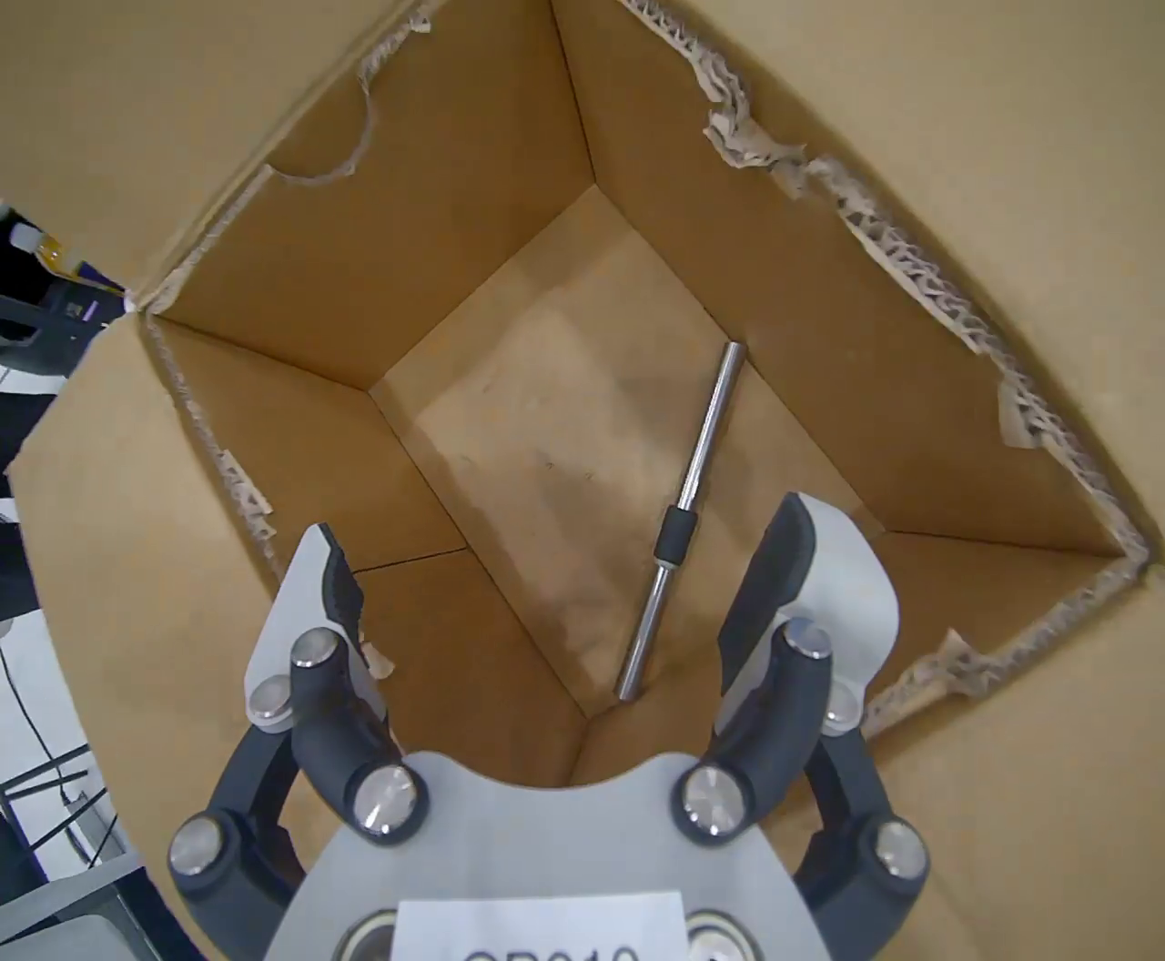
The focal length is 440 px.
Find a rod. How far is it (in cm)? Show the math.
Location: (677, 529)
Opposite edges: (619, 699), (740, 343)
Span in pixels = √((740 - 619)² + (699 - 343)²) = 376 px
Real span ≈ 22.5 cm
Distance = focal length × real span / span in pixels = 440 × 22.5 / 376 = 26.3 cm
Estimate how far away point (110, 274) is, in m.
0.18
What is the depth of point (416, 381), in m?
0.32
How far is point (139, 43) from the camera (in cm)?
13.9
